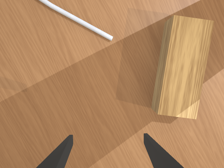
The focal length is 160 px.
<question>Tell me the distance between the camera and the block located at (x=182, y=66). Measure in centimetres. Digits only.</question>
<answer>18.8</answer>
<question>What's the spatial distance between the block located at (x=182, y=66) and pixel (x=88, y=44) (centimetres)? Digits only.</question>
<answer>12.0</answer>
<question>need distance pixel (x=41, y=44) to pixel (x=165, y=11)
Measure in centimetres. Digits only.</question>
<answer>16.9</answer>
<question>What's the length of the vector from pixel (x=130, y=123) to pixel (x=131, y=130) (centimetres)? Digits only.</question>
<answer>1.0</answer>
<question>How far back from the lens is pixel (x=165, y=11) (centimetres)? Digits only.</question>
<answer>21.1</answer>
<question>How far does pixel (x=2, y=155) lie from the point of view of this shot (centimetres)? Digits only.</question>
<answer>22.7</answer>
